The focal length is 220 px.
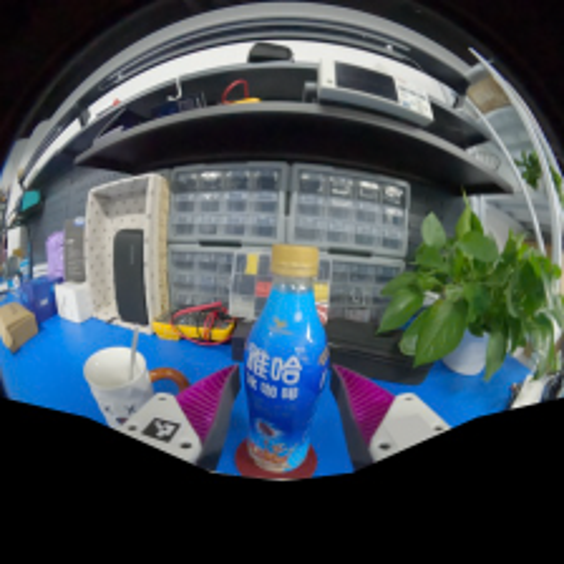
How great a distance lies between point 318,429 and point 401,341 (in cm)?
16.5

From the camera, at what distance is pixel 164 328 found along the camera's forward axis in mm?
401

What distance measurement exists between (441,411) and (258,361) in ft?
1.069

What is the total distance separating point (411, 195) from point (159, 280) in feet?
2.450

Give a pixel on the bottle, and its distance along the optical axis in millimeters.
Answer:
[285,373], 109 millimeters

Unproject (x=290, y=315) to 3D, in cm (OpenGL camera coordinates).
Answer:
(0.4, -1.9, -11.5)

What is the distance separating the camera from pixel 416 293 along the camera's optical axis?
0.320m

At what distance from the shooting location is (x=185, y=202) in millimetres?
452

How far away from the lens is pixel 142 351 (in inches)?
13.80

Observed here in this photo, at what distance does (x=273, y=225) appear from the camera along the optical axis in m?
0.457

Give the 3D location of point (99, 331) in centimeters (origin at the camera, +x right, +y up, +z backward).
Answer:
(-43.9, -12.0, -37.1)

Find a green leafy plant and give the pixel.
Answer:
(472, 290)

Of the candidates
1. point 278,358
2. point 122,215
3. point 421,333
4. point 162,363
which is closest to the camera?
point 278,358

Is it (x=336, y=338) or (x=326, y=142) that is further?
(x=326, y=142)

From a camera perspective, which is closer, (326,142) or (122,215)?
(326,142)

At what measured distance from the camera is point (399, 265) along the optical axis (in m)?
0.466

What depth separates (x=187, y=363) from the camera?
0.343 m

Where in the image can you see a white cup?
(117, 383)

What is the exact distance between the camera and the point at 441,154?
0.299 metres

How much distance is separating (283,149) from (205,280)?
1.254 ft
